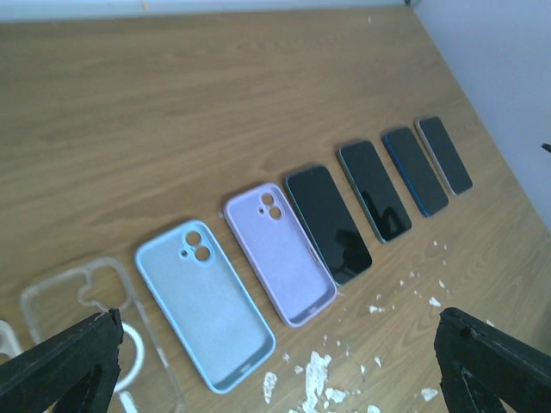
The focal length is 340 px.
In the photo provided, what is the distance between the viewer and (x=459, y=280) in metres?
0.508

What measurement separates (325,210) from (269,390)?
0.208m

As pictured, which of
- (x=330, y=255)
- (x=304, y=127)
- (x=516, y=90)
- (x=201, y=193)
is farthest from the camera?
(x=516, y=90)

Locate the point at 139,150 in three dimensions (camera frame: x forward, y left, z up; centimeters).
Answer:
(34.2, 13.6, 6.1)

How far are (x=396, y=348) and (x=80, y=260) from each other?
0.362 metres

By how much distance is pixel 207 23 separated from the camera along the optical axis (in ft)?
1.445

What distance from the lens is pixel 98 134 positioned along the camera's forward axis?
0.327 metres

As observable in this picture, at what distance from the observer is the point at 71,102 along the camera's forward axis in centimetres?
32.5

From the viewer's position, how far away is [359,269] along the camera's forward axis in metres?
0.414

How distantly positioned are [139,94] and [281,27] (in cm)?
26.0

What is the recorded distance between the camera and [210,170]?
37.2 cm

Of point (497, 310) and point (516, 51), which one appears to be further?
point (516, 51)

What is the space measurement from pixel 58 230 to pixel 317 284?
0.854 feet

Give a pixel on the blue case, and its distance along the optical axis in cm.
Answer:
[208, 301], 32.1 cm

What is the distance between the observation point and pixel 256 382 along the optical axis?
32.0cm

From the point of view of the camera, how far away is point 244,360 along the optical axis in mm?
318

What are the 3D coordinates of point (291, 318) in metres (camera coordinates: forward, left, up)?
(0.353, -0.018, -0.114)

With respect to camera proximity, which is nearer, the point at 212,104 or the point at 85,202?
the point at 85,202
